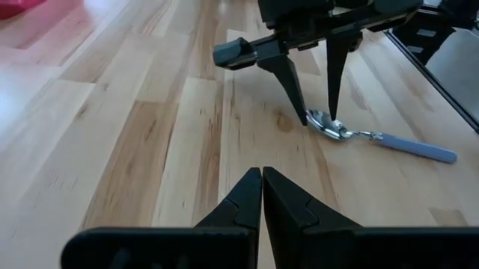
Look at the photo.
Could you work out how far sideways the hand needs to shift to line up with the lavender-blue handle @ [428, 150] in m? Answer in JSON. Positive means right.
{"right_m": 0.184}

Approach-axis distance from fingertips to the lavender-blue handle @ [428, 150], please. In m, please. Answer in JSON.
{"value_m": 0.133}

